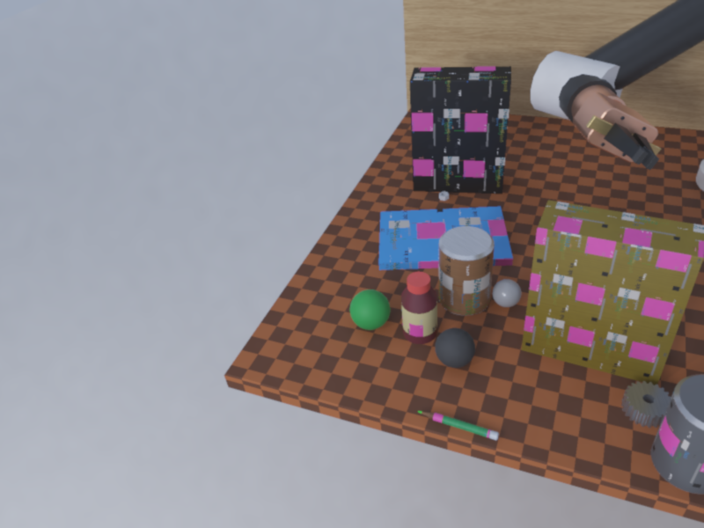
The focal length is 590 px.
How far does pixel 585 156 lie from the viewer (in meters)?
1.14

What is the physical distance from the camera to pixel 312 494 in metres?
1.36

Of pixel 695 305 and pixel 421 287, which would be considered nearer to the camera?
pixel 421 287

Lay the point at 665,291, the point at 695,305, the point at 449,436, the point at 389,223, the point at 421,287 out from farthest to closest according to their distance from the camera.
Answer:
the point at 389,223 → the point at 695,305 → the point at 421,287 → the point at 449,436 → the point at 665,291

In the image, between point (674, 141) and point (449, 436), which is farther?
point (674, 141)

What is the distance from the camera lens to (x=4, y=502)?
1424 mm

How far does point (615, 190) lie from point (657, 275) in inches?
18.23

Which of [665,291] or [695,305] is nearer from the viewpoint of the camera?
[665,291]

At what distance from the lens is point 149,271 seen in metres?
2.06

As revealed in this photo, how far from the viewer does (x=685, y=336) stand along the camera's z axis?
778mm

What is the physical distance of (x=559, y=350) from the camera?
0.76 m

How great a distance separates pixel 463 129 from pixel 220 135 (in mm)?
2035

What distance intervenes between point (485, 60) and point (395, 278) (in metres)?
0.60

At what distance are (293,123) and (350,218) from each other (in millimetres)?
1908

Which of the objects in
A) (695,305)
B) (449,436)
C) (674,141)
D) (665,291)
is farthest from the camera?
(674,141)

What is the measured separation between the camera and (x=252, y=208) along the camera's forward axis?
7.588 ft

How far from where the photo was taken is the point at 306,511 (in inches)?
52.49

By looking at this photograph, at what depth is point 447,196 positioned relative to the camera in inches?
42.13

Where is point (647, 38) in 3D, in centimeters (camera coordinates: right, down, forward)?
(42.4, -32.4, 85.1)

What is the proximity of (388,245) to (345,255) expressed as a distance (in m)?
0.07

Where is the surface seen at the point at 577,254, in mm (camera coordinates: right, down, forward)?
(250, -10, 657)

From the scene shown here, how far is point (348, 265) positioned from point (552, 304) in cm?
34.8

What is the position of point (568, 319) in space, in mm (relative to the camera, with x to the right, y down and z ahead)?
(262, 67, 719)
